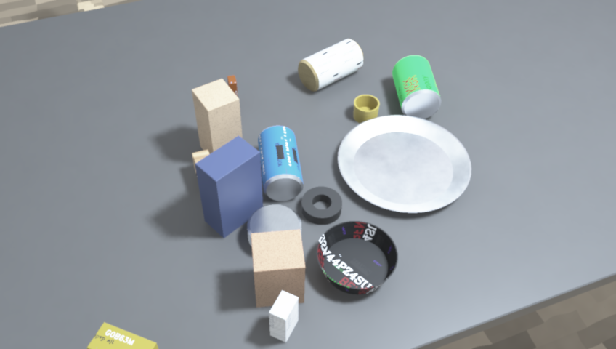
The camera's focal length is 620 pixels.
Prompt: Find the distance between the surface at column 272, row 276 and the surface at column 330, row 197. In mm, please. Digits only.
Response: 220

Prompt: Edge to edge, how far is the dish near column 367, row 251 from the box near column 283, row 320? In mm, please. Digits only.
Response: 67

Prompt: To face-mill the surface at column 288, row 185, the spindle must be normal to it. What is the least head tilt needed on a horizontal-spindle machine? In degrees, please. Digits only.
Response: 0

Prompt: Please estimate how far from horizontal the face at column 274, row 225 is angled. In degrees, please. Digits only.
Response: 0

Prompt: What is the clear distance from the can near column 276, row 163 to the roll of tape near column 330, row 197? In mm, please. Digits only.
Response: 6

